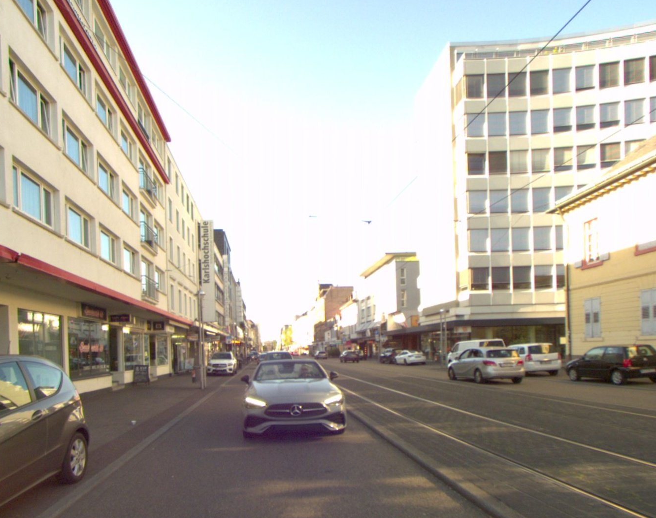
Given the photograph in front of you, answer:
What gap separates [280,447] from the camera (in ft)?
23.5

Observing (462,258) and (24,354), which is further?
(462,258)

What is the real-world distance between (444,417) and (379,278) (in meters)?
58.4

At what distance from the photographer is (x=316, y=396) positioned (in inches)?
298

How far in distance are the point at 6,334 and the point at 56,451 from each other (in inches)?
305

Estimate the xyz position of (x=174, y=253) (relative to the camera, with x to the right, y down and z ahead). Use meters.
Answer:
(-11.01, -0.38, 31.56)

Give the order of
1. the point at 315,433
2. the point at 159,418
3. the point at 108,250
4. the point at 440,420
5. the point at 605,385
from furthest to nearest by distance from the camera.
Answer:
1. the point at 108,250
2. the point at 605,385
3. the point at 159,418
4. the point at 440,420
5. the point at 315,433

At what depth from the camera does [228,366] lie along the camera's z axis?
2859 centimetres

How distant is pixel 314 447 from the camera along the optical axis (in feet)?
23.6

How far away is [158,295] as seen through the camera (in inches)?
1014

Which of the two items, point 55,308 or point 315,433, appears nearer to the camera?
point 315,433

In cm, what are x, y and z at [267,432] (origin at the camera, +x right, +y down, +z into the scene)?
(-101, 282, 691)

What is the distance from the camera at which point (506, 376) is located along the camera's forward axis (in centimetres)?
1732

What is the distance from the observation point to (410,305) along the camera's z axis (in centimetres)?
5901

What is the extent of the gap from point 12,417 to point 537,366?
22.5 metres

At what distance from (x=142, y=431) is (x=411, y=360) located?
111 ft

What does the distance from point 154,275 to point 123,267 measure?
19.3 ft

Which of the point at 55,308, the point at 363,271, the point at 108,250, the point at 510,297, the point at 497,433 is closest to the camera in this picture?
the point at 497,433

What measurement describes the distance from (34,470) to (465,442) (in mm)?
6318

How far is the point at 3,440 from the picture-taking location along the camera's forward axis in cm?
340

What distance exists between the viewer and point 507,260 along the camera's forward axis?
131 feet

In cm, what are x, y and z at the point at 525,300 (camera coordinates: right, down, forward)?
(1610, 364, 3924)

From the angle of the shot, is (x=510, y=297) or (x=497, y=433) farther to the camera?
(x=510, y=297)
